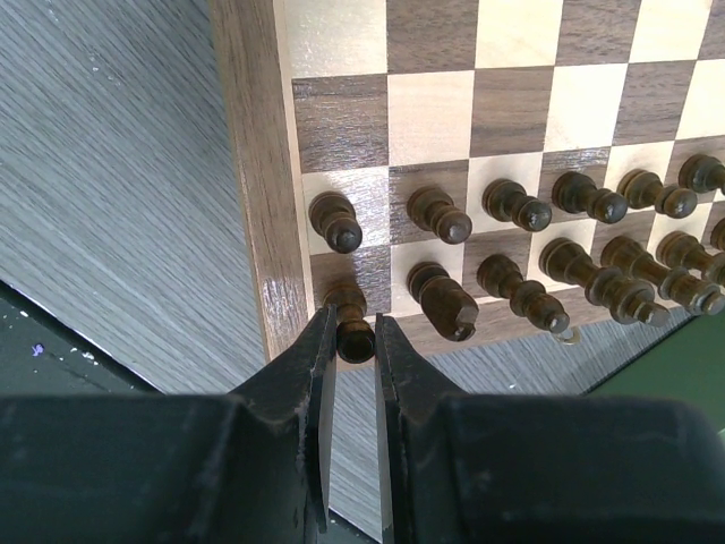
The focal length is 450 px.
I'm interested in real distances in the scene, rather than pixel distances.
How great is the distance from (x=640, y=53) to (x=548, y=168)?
0.163 ft

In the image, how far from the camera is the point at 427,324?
187 millimetres

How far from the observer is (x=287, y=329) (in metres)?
0.172

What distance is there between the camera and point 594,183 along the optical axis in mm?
166

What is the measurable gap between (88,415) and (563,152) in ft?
0.574

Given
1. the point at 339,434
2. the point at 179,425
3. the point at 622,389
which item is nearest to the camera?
the point at 179,425

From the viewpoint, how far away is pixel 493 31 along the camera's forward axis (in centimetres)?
14.3

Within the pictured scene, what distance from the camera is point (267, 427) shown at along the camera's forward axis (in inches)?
1.71

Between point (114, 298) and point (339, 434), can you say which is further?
point (339, 434)

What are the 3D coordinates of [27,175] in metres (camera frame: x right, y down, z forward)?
(-0.116, -0.033, 0.151)

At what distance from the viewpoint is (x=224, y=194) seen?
17.0 cm

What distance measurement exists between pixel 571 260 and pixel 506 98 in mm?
68

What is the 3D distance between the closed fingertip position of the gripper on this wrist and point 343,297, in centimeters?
1.5

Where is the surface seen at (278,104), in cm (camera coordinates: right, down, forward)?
(-2.7, -5.1, 13.7)

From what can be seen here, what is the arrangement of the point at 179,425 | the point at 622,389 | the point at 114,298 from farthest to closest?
1. the point at 622,389
2. the point at 114,298
3. the point at 179,425

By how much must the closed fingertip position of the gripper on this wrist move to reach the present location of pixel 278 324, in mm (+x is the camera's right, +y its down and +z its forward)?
(-30, 2, 21)

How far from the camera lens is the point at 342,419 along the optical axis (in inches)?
9.11

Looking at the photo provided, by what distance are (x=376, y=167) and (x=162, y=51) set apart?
0.080m

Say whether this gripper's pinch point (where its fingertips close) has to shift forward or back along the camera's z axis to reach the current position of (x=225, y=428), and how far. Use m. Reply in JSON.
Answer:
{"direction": "back", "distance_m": 0.111}

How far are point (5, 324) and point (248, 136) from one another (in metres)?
0.124

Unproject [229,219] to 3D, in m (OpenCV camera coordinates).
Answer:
(-0.053, -0.020, 0.174)

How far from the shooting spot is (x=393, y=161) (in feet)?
0.503

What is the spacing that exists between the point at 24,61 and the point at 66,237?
59 mm

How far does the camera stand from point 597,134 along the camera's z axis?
16.8 centimetres

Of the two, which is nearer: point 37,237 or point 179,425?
point 179,425

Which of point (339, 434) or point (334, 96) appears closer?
point (334, 96)

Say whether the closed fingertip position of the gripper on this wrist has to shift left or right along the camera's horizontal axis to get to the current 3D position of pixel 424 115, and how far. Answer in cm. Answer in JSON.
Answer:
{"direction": "right", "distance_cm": 2.3}
